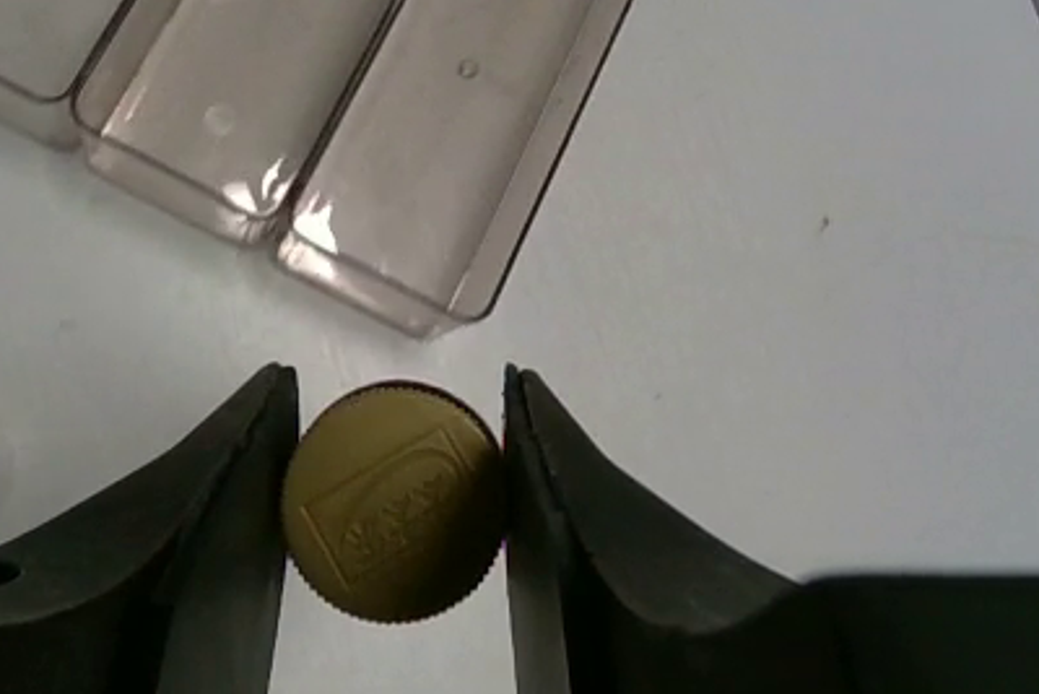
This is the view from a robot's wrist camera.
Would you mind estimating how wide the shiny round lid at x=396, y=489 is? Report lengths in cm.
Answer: ~2.6 centimeters
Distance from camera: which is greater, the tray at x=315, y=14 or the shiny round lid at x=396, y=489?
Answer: The tray
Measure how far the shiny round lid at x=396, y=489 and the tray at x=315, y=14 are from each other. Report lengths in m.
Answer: ~0.330 meters
